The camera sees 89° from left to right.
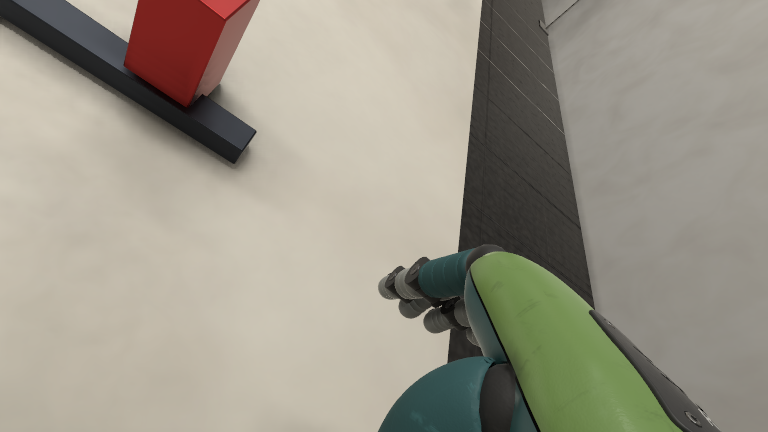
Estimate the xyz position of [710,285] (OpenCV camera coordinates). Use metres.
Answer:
(1.709, 0.364, 2.056)

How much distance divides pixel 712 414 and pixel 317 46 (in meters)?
2.283

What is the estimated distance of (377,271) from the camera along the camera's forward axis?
0.448 m

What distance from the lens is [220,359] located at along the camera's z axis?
308 millimetres

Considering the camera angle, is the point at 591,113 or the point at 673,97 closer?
the point at 673,97

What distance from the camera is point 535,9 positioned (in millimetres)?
5457

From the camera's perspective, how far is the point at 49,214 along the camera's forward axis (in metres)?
0.281

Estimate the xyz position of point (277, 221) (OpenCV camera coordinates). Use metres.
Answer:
(-0.107, 0.006, 0.396)

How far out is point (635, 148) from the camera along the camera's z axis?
9.709ft

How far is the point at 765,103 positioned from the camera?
2.352m

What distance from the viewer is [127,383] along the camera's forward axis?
0.872 ft

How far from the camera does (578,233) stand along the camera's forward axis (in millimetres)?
2885

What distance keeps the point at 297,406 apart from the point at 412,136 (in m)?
0.424

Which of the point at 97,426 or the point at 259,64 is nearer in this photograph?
the point at 97,426

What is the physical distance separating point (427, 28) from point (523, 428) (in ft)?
2.918

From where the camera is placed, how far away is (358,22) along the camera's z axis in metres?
0.675

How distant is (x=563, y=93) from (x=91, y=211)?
4.571 metres

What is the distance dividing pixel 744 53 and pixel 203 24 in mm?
3618

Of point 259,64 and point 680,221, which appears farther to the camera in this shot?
point 680,221

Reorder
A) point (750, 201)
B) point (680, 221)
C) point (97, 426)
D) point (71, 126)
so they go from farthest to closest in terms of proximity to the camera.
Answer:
1. point (680, 221)
2. point (750, 201)
3. point (71, 126)
4. point (97, 426)

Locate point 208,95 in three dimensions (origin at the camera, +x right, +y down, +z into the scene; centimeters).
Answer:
(-18.5, -12.7, 41.3)

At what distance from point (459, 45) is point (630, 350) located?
938 mm

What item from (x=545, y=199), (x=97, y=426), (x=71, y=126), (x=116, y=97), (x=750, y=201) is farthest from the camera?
(x=545, y=199)
